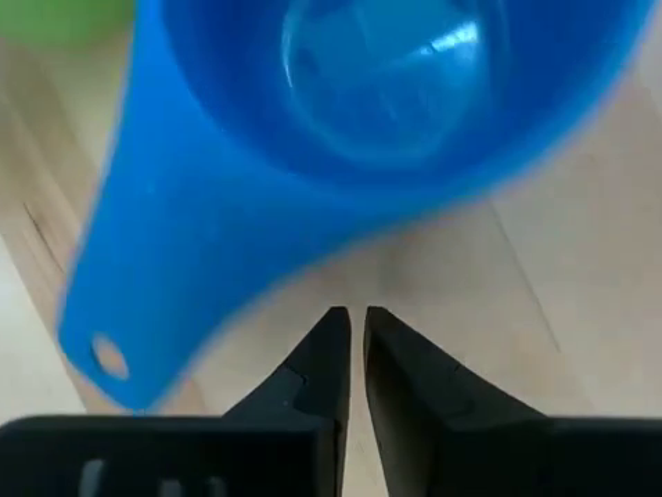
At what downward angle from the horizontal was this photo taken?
80 degrees
